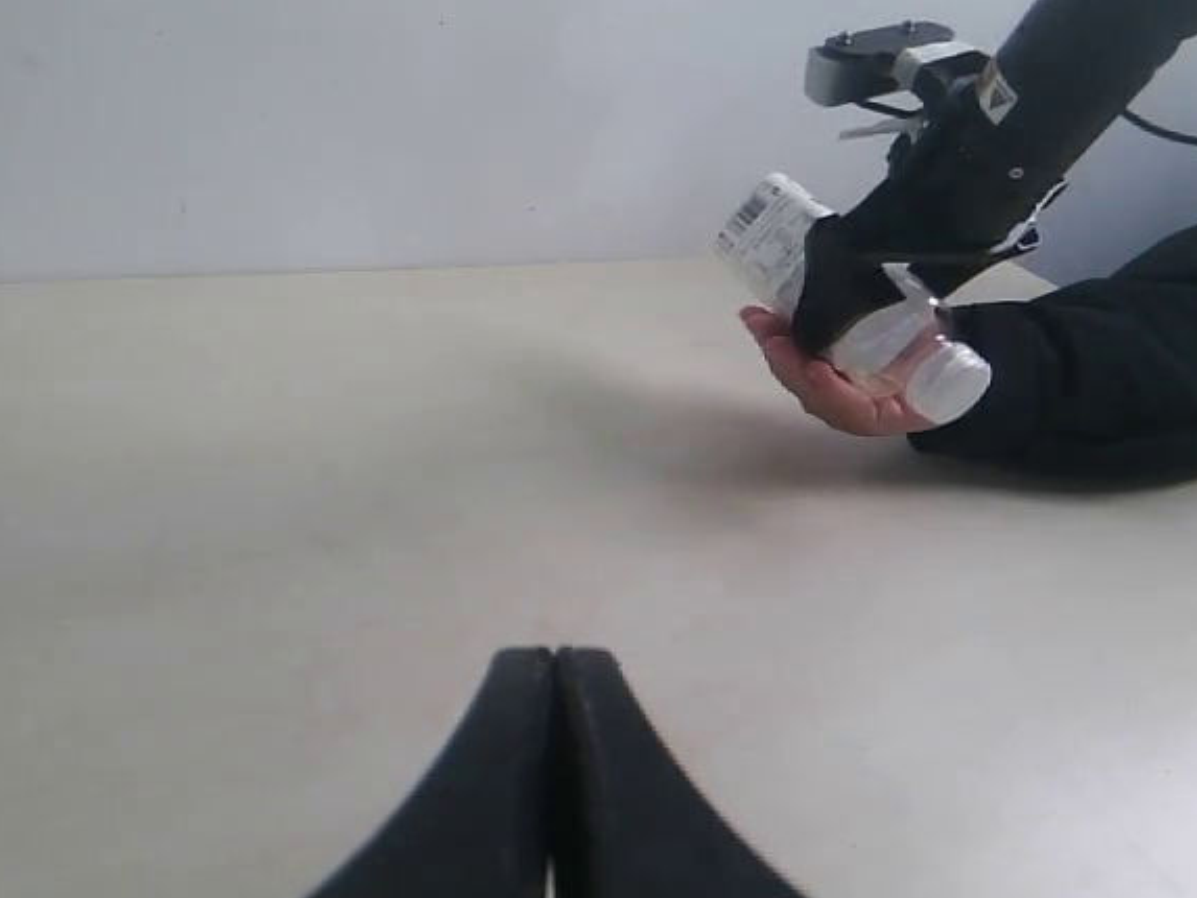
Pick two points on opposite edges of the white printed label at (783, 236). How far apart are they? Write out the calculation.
Physical span ≈ 5.5 cm
Edge pixels: (746, 284), (814, 199)
Apparent span = √((814 - 746)² + (284 - 199)²) = 109 px
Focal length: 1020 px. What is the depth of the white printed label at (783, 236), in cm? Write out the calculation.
Depth = focal length · physical span / apparent span = 1020 · 5.5 / 109 = 51.5 cm
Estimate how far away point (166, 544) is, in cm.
43.2
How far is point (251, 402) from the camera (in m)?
0.539
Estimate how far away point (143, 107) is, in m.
0.581
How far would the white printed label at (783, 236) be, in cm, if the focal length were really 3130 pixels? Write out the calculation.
Depth = focal length · physical span / apparent span = 3130 · 5.5 / 109 = 157.9 cm
